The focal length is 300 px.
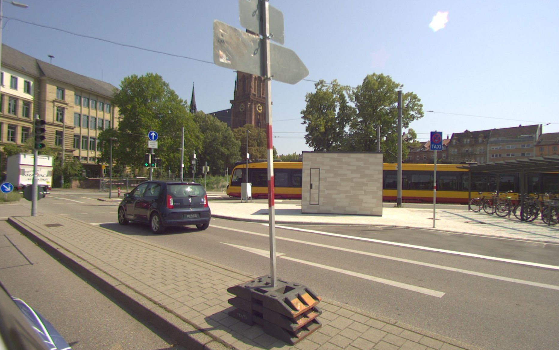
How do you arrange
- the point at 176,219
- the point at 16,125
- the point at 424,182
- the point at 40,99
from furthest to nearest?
the point at 40,99, the point at 16,125, the point at 424,182, the point at 176,219

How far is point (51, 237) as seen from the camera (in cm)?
729

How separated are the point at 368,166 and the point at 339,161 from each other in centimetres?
132

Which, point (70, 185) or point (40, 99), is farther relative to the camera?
point (40, 99)

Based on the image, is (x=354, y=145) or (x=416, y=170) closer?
(x=416, y=170)

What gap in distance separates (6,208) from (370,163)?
19085mm

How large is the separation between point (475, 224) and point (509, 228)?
5.30 feet

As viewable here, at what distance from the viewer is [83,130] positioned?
206 feet

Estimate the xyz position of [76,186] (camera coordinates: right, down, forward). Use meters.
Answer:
(-32.65, 1.79, 48.28)

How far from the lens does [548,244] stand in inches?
298

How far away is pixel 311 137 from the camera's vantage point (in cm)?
5346

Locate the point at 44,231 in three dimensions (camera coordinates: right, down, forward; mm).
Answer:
(-6176, 1456, 7912)

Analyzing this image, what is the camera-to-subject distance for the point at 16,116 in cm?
5160

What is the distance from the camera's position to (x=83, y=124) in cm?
6235

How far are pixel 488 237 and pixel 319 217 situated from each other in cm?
620

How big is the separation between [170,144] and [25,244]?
162 ft

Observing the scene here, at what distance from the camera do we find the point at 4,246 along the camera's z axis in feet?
22.5

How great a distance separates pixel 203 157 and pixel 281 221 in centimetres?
5564

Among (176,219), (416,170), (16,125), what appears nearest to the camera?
(176,219)

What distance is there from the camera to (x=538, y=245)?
7.71m

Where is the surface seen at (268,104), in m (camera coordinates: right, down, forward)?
(-0.10, -0.64, 2.78)

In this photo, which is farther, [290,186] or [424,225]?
[290,186]

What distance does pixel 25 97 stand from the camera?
5297cm
